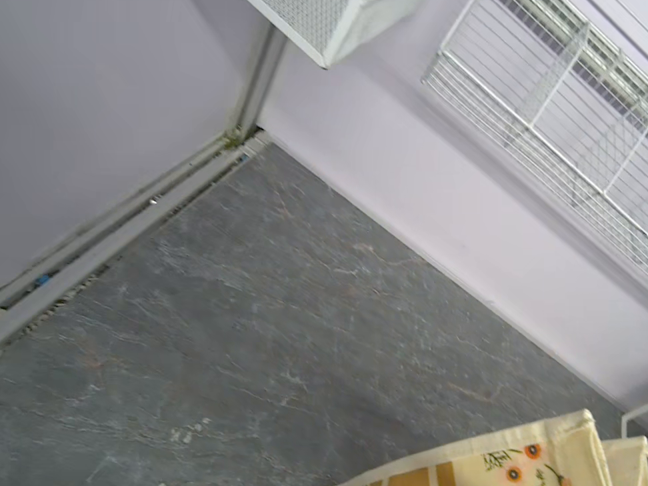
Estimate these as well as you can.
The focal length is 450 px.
Q1. From this vantage point, how far off is the point at x=59, y=153? Answer in a sentence.
A1. It's roughly 47.4 cm from the lens.

Q2. does the point at x=597, y=286 sit further than 100 cm away from the lens
Write 1 for yes and 0 for no.
A2. 0

Q3. The point at x=331, y=158 from the point at x=59, y=153, distance? Tell me briefly.
A3. Roughly 38.3 cm in a straight line.

